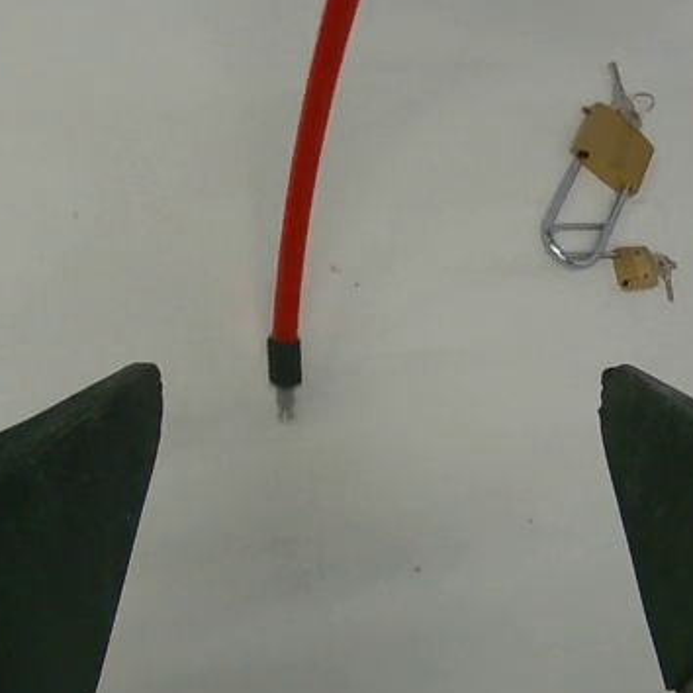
how far is the brass padlock near <607, 145> in front of gripper along the direction its pointing
Give it in centimeters.
Approx. 34.3 cm.
The brass padlock near <607, 145>, left or right of the fingertips, and how much in centimeters?
15.8 cm to the right.
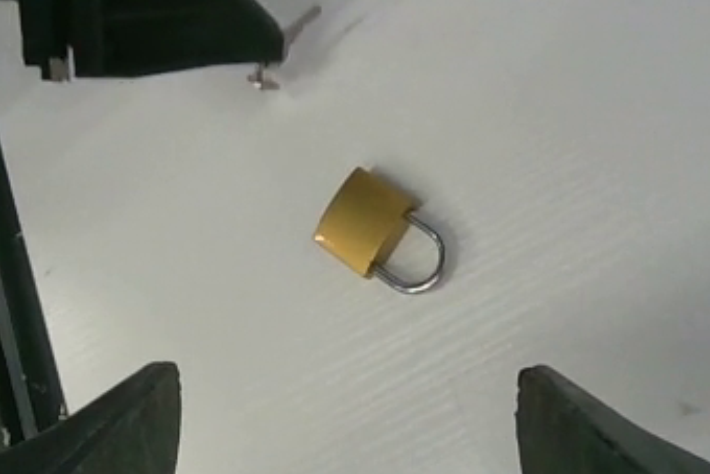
how far is the brass padlock near <370, 216> in front of gripper along the direction its pointing
Give it in centimeters.
Approx. 15.3 cm.
The brass padlock near <370, 216>, left or right of the fingertips, and how much in centimeters?
0.8 cm to the right.
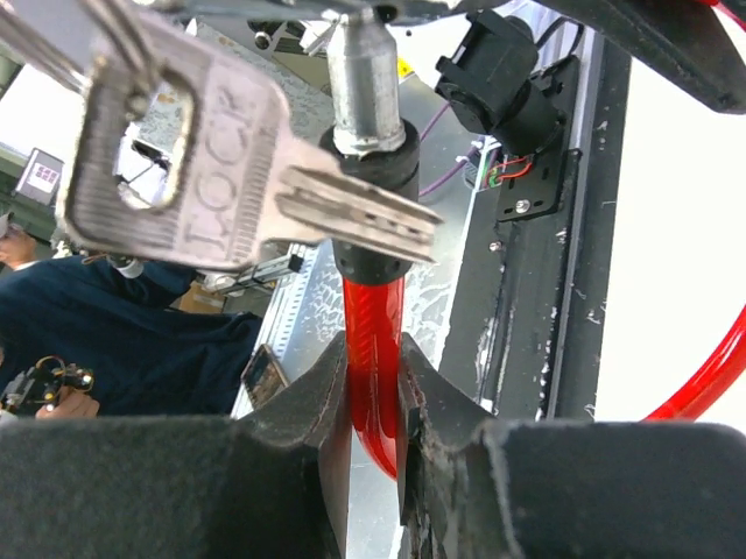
The small key near <250, 185>, left or right of the fingertips, and how much in centimeters?
1.8 cm to the left.
